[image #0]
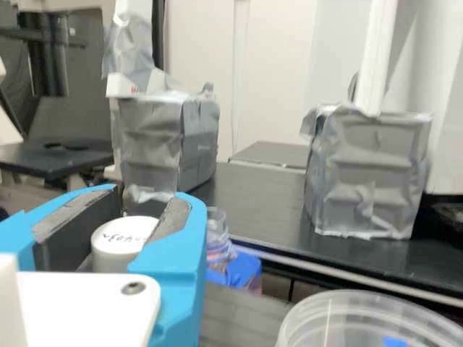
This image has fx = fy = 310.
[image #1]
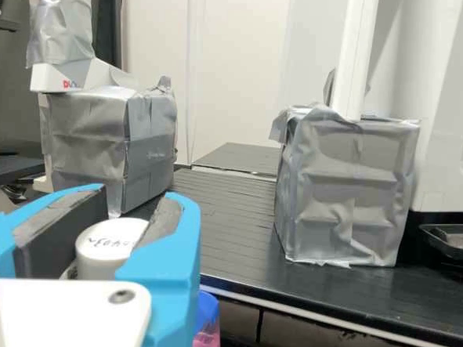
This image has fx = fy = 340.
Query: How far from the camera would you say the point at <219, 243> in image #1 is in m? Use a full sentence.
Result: The camera sees the point at <219, 243> in image #1 at a depth of 0.293 m.
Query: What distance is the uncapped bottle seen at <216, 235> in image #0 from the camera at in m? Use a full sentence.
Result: The z-distance from the camera to the uncapped bottle seen at <216, 235> in image #0 is 0.240 m.
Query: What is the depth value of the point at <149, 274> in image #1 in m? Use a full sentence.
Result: The camera is separated from the point at <149, 274> in image #1 by 0.076 m.
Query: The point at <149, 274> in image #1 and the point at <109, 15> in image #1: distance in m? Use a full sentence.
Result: As the crow flies, the point at <149, 274> in image #1 to the point at <109, 15> in image #1 is 1.246 m.
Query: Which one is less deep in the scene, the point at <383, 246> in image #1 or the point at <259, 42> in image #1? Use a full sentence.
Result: Looking at the point at <383, 246> in image #1 and the point at <259, 42> in image #1, the camera sits closer to the point at <383, 246> in image #1.
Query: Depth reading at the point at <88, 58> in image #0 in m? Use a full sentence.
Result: The point at <88, 58> in image #0 appears at a camera distance of 1.151 m.
